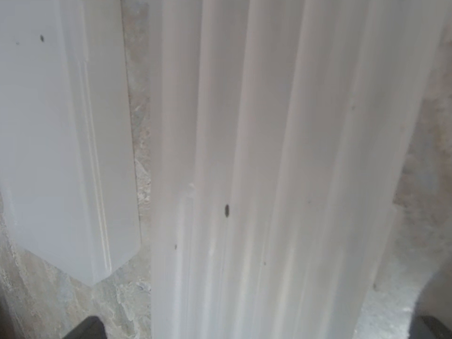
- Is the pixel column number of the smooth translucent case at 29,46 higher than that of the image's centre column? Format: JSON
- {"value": "no"}
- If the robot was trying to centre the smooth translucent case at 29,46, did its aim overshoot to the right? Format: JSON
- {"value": "yes"}
